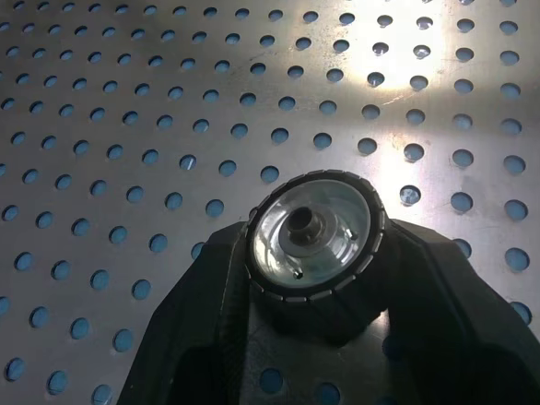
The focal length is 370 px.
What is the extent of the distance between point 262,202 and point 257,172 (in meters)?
0.02

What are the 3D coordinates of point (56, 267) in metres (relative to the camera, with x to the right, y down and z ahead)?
(-0.075, 0.023, 0.129)

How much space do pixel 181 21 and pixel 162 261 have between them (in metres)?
0.12

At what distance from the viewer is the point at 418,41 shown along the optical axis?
0.14m

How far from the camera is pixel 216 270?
3.06 inches

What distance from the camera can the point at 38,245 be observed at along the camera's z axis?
0.13 m

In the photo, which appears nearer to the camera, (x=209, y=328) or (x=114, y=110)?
(x=209, y=328)

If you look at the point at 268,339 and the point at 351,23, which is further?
the point at 351,23

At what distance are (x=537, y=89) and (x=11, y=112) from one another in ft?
0.71

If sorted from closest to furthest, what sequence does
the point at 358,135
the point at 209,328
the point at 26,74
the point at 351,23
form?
the point at 209,328 < the point at 358,135 < the point at 351,23 < the point at 26,74

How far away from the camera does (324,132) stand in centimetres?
13.2

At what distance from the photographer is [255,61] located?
0.15 metres

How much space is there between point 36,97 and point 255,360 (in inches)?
6.15

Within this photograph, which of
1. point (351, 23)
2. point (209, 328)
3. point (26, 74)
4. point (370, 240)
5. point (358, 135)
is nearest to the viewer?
point (209, 328)

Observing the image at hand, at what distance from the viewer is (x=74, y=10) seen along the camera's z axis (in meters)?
0.19

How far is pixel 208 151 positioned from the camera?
13.7cm

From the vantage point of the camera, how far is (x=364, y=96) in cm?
13.5

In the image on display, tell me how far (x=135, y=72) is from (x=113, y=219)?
0.237 feet

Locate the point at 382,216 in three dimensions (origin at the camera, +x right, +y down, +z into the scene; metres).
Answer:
(0.028, 0.004, 0.090)

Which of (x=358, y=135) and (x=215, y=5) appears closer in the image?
(x=358, y=135)

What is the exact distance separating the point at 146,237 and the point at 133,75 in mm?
81

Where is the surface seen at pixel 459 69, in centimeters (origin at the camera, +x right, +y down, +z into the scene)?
(7.1, -5.0, 13.5)

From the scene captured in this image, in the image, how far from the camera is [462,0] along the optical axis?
0.15m
